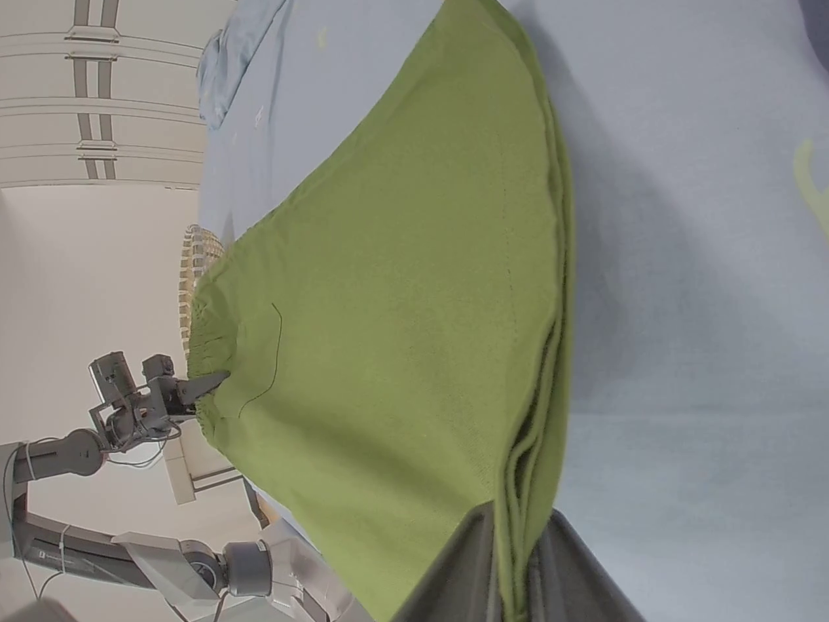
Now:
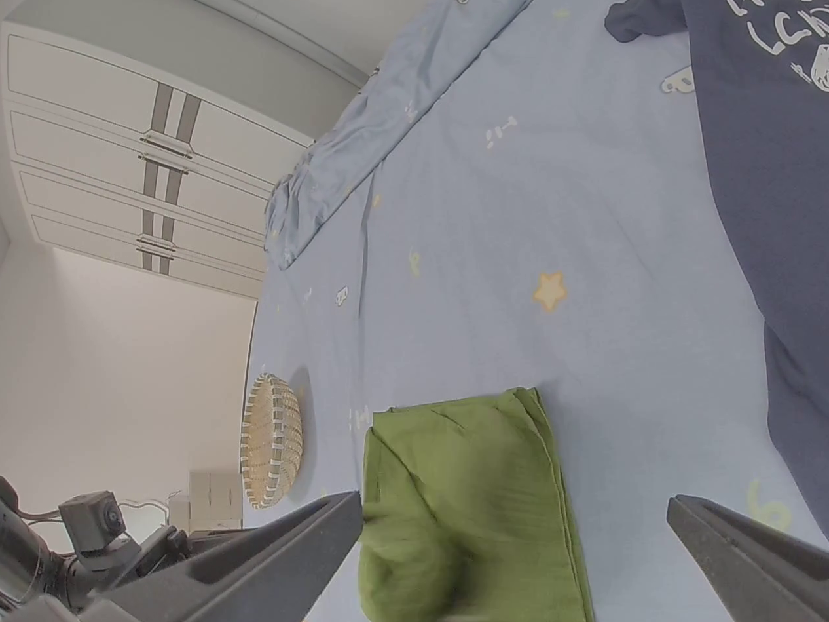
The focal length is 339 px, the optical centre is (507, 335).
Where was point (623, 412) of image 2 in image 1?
[560, 72]
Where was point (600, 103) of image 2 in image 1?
out of view
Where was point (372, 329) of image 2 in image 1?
[280, 129]
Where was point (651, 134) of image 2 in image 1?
out of view
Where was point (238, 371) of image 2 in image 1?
hidden
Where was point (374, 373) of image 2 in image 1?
[279, 175]
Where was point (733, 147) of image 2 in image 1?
out of view
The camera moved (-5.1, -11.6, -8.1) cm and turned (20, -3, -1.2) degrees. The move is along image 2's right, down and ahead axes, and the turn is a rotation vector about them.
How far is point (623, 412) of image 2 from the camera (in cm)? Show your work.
Same point in image 1: (560, 72)
Lens distortion: too large to triangulate
Depth ≈ 22.9 cm
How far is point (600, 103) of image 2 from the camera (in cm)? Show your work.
Same point in image 1: out of view, so can't triangulate
Depth ≈ 29.6 cm
